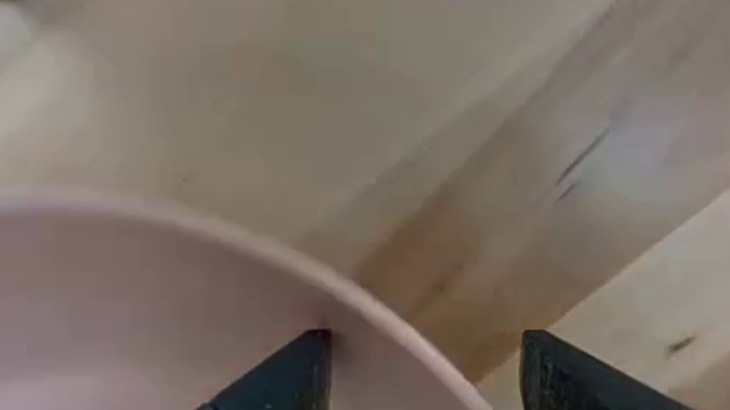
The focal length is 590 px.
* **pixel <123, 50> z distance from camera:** 12 centimetres.
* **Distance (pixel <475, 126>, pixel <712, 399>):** 8 centimetres.
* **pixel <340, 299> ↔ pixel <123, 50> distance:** 7 centimetres.
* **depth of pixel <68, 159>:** 12 centimetres.
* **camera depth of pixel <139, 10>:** 13 centimetres.
